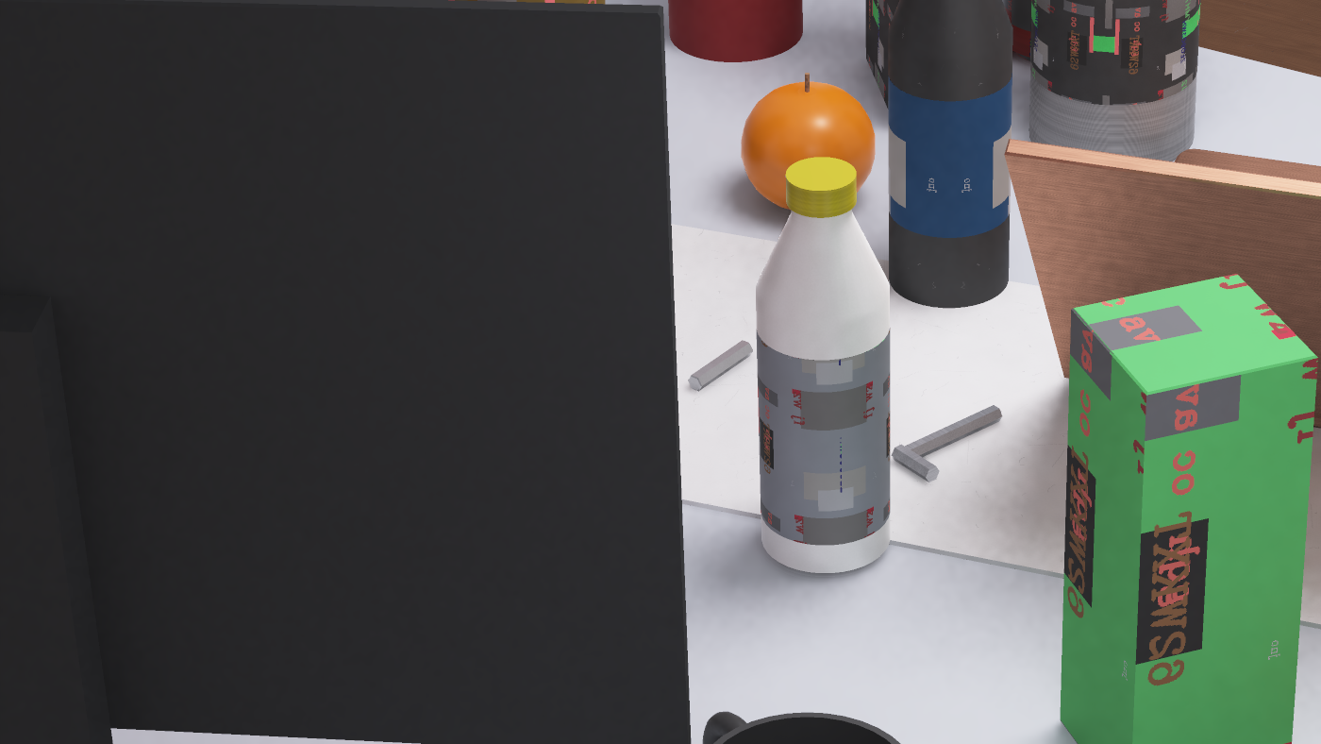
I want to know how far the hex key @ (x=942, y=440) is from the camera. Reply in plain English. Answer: From the lens, the hex key @ (x=942, y=440) is about 1.72 meters away.
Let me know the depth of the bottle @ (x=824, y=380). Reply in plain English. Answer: The bottle @ (x=824, y=380) sits 1.59 meters from the camera.
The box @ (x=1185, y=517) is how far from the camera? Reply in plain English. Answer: Seen from the camera, the box @ (x=1185, y=517) lies at a depth of 1.43 meters.
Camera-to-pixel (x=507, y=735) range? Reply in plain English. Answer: The z-distance from the camera to pixel (x=507, y=735) is 1.40 meters.
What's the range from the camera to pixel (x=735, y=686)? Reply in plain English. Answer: Measured from the camera, pixel (x=735, y=686) is 1.58 meters away.
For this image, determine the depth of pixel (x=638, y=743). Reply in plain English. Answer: In this image, the depth of pixel (x=638, y=743) is roughly 1.40 meters.
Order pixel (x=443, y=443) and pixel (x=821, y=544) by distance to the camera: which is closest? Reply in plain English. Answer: Between pixel (x=443, y=443) and pixel (x=821, y=544), the lens is nearest to pixel (x=443, y=443).
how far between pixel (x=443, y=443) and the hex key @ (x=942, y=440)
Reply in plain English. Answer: The Euclidean distance from pixel (x=443, y=443) to the hex key @ (x=942, y=440) measures 0.44 meters.
